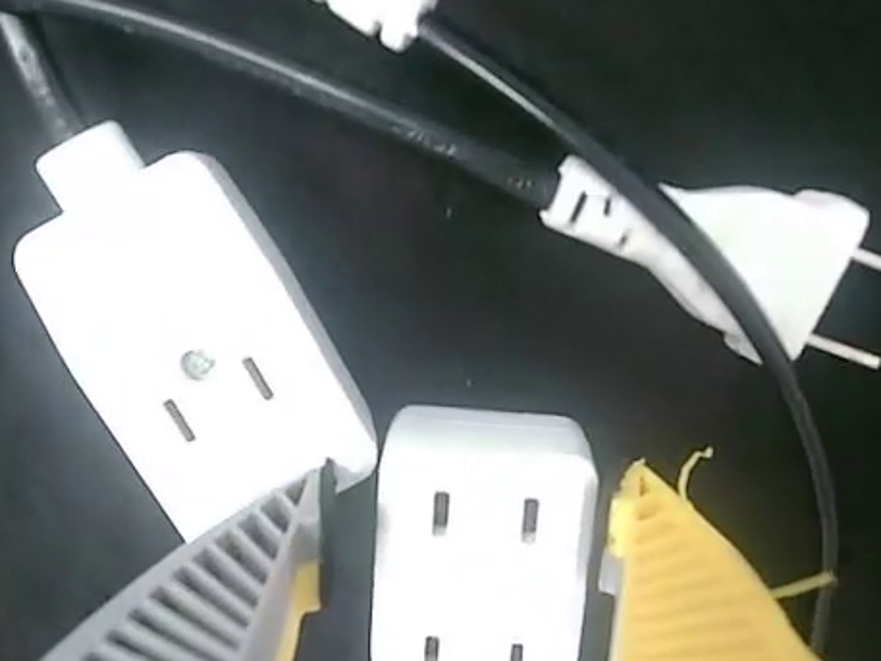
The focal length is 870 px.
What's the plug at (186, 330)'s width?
3.2 cm.
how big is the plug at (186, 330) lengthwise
5.2 cm.
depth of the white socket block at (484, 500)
11.7 cm.
